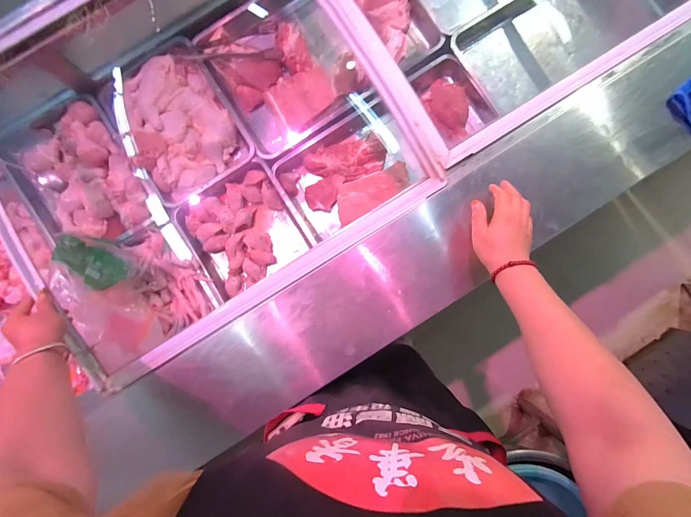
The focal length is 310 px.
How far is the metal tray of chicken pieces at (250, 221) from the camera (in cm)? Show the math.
Edge pixels: (214, 183), (270, 274)
True size ~ 29.0 cm
Apparent size = sqrt((270 - 214)**2 + (274 - 183)**2) = 107 px
Distance = focal length * true size / apparent size = 310 * 29.0 / 107 = 84.0 cm
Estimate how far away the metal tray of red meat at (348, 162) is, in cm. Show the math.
Edge pixels: (290, 202), (401, 132)
True size ~ 35.8 cm
Apparent size = sqrt((401 - 290)**2 + (202 - 132)**2) = 131 px
Distance = focal length * true size / apparent size = 310 * 35.8 / 131 = 84.7 cm
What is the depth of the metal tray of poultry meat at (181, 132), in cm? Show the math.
Edge pixels: (130, 61), (208, 185)
True size ~ 39.7 cm
Apparent size = sqrt((208 - 130)**2 + (185 - 61)**2) = 146 px
Distance = focal length * true size / apparent size = 310 * 39.7 / 146 = 84.3 cm
